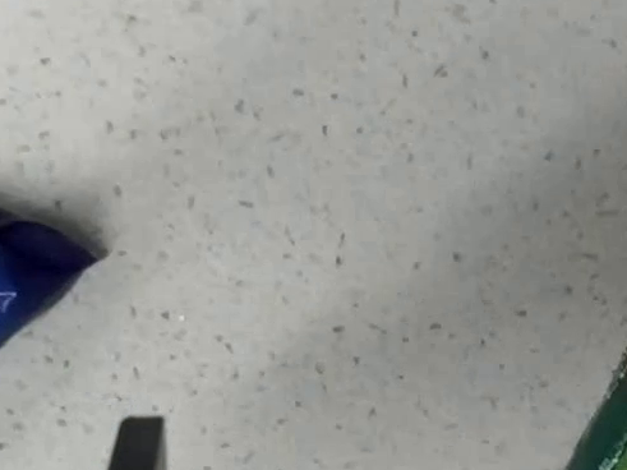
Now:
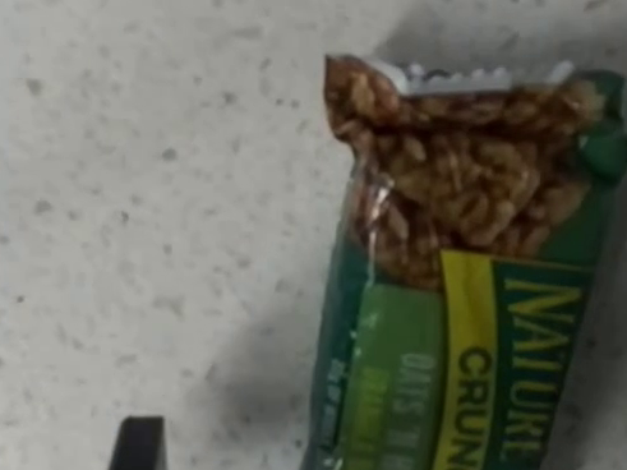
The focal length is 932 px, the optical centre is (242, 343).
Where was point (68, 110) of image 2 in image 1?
[472, 275]
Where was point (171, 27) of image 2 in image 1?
[549, 243]
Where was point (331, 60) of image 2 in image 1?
out of view
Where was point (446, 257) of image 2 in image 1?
out of view
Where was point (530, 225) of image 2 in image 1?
out of view
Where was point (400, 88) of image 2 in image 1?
out of view
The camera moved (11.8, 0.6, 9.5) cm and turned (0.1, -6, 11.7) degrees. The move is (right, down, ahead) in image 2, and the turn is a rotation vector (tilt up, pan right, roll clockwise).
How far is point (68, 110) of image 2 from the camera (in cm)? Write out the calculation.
Same point in image 1: (472, 275)
Lens distortion: small
Corrected for the turn = (472, 275) rotated by (-0.1, 6, -11.7) degrees = (559, 218)
Parallax in x = 559 - 68 = 491 px
Pixels from centre = 559 - 242 = 317 px
Depth = (focal length * move right - pixels from centre * move ahead) / parallax = (932 * 11.8 - 317 * 9.5) / 491 = (10997.6 - 3011.5) / 491 = 7986.1 / 491 = 16.3 cm
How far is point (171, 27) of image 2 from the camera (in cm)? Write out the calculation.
Same point in image 1: (549, 243)
Lens distortion: small
Corrected for the turn = (549, 243) rotated by (-0.1, 6, -11.7) degrees = (633, 168)
Parallax in x = 633 - 171 = 462 px
Pixels from centre = 633 - 242 = 391 px
Depth = (focal length * move right - pixels from centre * move ahead) / parallax = (932 * 11.8 - 391 * 9.5) / 462 = (10997.6 - 3714.5) / 462 = 7283.1 / 462 = 15.8 cm
